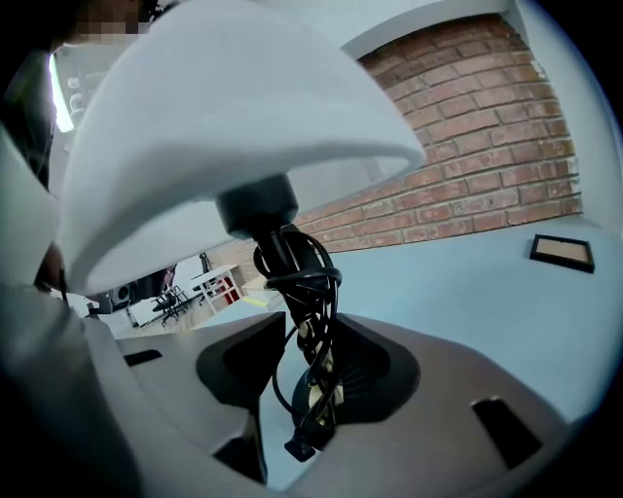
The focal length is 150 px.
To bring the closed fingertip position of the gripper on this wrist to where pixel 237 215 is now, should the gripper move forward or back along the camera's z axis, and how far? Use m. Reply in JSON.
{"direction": "back", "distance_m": 0.020}

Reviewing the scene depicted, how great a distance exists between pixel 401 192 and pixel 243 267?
5.263 feet

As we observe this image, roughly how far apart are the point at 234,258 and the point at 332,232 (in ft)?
4.76

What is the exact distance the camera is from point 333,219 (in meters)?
0.64

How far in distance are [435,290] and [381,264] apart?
205 millimetres

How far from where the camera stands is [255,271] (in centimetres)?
138.1

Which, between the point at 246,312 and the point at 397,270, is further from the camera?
the point at 246,312

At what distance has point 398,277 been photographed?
13.48 inches

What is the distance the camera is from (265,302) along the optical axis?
1.378 ft

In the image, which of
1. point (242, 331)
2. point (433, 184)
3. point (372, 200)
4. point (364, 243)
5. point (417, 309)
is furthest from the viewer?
point (364, 243)

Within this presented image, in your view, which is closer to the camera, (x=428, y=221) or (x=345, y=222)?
(x=428, y=221)

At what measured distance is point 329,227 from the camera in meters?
0.67

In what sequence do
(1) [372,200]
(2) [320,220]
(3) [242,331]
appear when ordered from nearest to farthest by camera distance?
1. (3) [242,331]
2. (1) [372,200]
3. (2) [320,220]

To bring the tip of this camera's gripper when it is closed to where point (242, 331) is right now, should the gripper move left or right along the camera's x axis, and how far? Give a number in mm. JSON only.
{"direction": "left", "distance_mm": 32}

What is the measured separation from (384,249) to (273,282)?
0.53 metres

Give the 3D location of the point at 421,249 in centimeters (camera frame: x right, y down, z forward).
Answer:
(35.3, 1.6, 41.0)

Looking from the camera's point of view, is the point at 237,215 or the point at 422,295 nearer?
the point at 237,215

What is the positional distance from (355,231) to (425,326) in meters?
0.45

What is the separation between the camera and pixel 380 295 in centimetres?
31.5

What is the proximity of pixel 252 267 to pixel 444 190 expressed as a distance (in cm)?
149.9

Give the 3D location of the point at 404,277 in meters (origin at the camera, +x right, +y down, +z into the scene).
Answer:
(0.235, 0.084, 0.331)

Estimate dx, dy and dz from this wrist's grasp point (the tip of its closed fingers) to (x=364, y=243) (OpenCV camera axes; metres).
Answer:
(0.228, -0.057, 0.485)

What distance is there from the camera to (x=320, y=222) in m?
0.69

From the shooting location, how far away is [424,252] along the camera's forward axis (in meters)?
0.39

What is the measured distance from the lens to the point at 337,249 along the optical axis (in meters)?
0.69

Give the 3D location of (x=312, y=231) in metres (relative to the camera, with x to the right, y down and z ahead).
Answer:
(0.007, -0.065, 0.742)

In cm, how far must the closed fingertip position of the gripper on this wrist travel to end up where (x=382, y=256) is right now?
46.1
